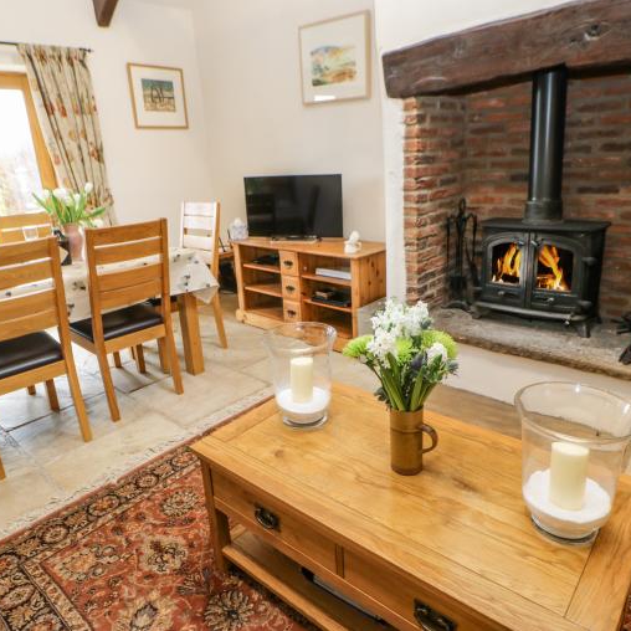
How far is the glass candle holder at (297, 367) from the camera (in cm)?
152.1
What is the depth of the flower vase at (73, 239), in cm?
254.7
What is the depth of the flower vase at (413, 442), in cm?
121.4
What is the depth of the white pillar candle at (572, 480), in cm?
101.8
